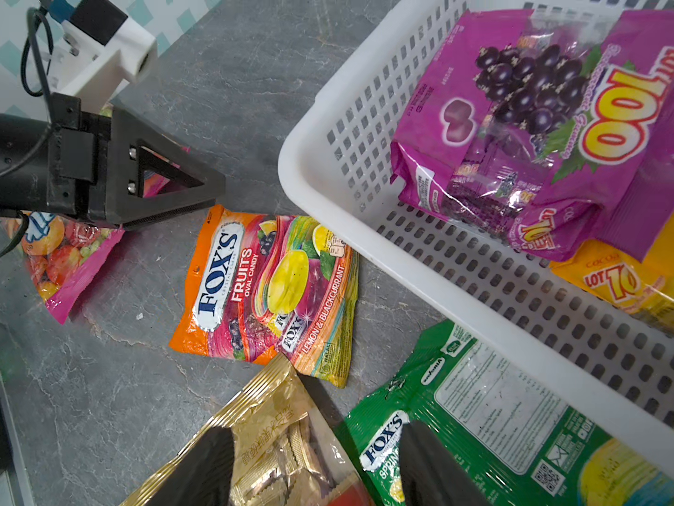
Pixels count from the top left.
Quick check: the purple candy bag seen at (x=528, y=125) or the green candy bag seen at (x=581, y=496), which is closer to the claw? green candy bag
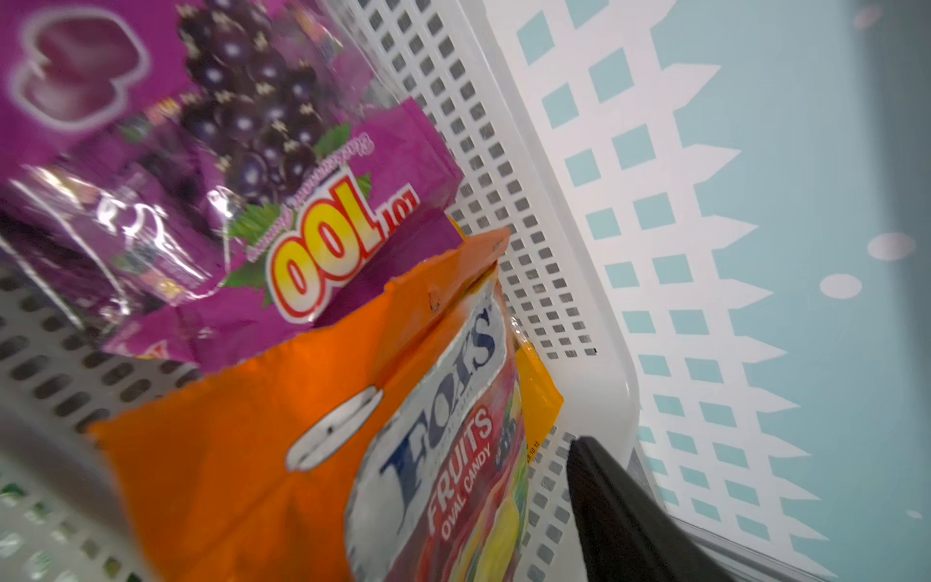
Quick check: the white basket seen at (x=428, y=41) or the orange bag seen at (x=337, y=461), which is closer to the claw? orange bag
